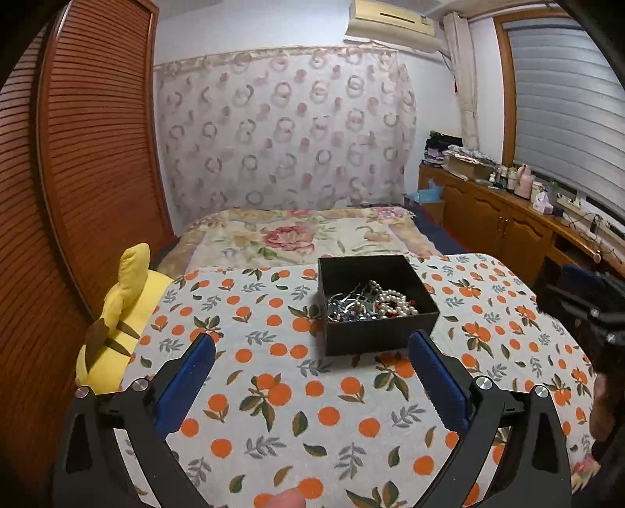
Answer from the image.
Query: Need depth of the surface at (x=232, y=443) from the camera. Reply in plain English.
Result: The surface at (x=232, y=443) is at a depth of 16.9 centimetres.
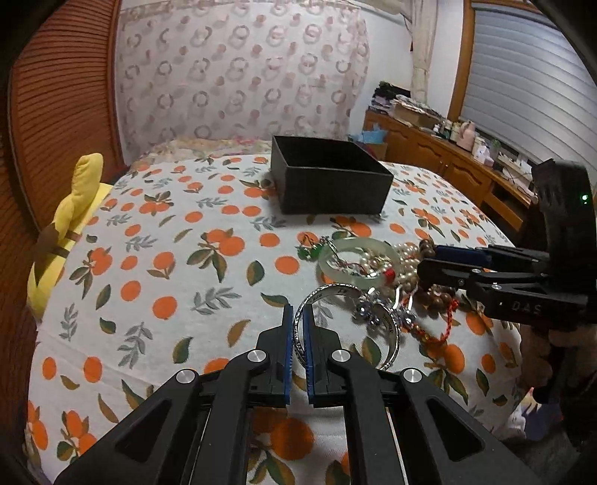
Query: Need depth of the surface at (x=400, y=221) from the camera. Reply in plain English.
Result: The surface at (x=400, y=221) is at a depth of 27.8 centimetres.
